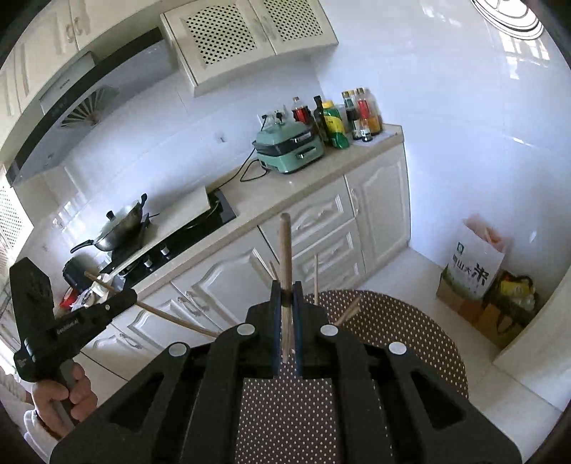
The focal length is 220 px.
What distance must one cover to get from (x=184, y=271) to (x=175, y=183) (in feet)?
1.97

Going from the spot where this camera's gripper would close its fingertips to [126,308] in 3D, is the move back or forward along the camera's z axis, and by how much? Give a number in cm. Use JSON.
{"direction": "forward", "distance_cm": 4.5}

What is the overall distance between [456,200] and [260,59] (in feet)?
3.53

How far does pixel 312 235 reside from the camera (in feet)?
2.99

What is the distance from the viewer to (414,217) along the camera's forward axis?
1.14 m

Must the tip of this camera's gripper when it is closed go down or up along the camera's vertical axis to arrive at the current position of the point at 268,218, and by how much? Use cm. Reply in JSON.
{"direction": "up", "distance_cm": 8.8}

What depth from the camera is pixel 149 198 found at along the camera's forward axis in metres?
1.06

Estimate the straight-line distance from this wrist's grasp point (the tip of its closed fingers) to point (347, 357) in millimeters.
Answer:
69

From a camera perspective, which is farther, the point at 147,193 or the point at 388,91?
the point at 147,193

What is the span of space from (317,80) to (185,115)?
0.83 m

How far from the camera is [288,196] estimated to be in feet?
2.59

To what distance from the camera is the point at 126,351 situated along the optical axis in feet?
2.55

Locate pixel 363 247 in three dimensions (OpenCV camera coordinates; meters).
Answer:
(0.409, 0.074, 1.089)

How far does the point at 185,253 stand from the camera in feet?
2.49

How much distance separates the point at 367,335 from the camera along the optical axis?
0.39m

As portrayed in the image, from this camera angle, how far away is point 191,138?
3.383 ft

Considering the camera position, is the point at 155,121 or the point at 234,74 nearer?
the point at 234,74

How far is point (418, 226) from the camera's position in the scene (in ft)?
3.73

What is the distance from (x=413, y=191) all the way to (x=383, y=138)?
0.35 meters

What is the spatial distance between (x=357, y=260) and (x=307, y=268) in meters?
0.32

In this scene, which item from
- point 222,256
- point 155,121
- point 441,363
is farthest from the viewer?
point 155,121

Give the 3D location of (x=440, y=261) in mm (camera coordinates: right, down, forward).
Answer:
(939, 172, 1070)

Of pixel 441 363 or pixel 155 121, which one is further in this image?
pixel 155 121

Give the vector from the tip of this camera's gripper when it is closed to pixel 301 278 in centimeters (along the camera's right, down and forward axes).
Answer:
(7.8, 17.0, 86.4)

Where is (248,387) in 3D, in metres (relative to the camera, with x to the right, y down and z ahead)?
(-0.075, 0.329, 0.383)

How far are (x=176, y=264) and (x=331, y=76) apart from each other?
127.0 cm

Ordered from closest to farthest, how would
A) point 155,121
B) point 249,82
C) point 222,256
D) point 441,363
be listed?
1. point 441,363
2. point 222,256
3. point 155,121
4. point 249,82
